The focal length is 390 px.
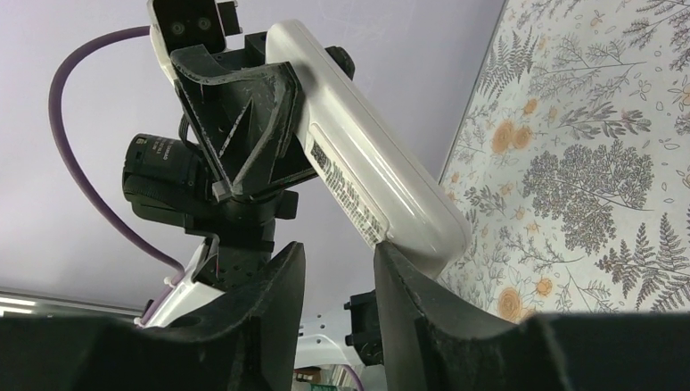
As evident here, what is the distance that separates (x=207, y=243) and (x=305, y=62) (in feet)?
0.88

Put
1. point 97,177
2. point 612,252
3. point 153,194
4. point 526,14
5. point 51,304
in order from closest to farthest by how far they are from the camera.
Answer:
point 153,194, point 612,252, point 526,14, point 97,177, point 51,304

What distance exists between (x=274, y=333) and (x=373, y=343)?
0.38 metres

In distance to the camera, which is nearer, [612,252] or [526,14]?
[612,252]

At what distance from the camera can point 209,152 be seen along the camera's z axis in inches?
9.06

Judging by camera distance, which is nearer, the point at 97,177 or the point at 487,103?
the point at 487,103

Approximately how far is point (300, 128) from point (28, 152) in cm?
68.2

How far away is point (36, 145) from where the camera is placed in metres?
0.63

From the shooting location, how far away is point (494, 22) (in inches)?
25.39

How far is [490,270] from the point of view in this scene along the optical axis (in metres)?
0.48

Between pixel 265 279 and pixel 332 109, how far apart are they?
0.263ft

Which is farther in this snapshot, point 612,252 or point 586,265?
point 586,265

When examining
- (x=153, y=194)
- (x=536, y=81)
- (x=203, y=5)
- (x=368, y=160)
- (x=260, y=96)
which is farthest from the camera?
(x=536, y=81)

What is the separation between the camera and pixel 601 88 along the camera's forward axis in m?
0.38

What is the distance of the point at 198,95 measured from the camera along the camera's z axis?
8.92 inches

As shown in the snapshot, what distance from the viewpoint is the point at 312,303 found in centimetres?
82.1

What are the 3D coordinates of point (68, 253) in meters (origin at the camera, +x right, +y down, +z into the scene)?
(-0.511, 0.106, 0.698)

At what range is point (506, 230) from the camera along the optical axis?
46.7cm

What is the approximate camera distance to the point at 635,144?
0.33 meters

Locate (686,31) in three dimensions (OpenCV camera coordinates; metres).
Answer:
(0.272, -0.130, 0.309)

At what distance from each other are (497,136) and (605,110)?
17.0 cm

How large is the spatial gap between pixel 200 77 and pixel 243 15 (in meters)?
0.47

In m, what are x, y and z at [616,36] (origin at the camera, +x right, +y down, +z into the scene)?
(0.261, -0.153, 0.373)
